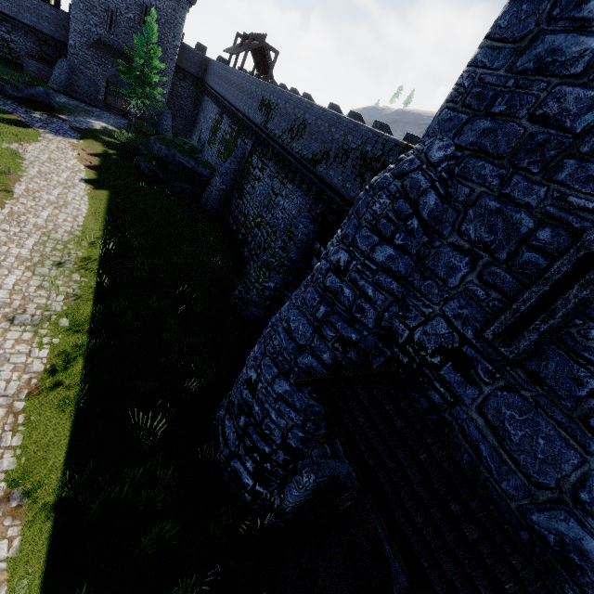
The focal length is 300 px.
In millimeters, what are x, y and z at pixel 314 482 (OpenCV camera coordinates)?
(427, 4605, 7387)

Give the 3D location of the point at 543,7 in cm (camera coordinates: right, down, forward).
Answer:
(388, -455, 467)

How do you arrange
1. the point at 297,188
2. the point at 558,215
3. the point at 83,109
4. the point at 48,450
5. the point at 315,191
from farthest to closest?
the point at 83,109
the point at 297,188
the point at 315,191
the point at 48,450
the point at 558,215

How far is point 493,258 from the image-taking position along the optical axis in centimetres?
475

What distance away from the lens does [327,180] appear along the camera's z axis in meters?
13.1

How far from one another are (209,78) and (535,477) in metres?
45.1

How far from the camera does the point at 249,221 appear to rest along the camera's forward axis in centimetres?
2094

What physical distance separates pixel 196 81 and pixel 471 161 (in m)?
45.6

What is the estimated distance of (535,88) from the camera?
15.1ft

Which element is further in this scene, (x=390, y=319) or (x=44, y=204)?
(x=44, y=204)

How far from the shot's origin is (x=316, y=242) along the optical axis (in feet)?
46.1

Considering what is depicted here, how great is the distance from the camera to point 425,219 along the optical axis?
18.7 feet

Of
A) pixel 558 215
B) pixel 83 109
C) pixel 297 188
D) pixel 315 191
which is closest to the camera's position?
pixel 558 215

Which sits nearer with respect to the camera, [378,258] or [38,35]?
[378,258]

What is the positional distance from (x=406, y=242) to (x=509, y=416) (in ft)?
10.9

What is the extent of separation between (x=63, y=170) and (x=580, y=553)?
2608cm

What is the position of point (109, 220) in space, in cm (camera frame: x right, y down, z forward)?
(-1066, -434, 1684)

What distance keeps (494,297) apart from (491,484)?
9.04ft

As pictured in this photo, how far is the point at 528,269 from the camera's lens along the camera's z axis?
434cm

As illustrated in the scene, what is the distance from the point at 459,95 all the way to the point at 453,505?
7031mm

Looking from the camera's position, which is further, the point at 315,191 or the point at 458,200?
the point at 315,191

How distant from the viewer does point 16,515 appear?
245 inches

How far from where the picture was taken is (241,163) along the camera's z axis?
23.6m
